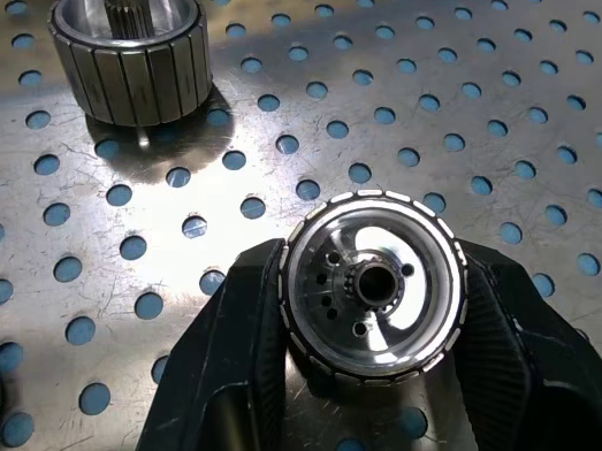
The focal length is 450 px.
Would the shiny ribbed metal roller make it through a 2 cm-wide passage? Yes or no?
=> no
What's the camera's distance to the shiny ribbed metal roller?
=> Close to 8.4 cm.
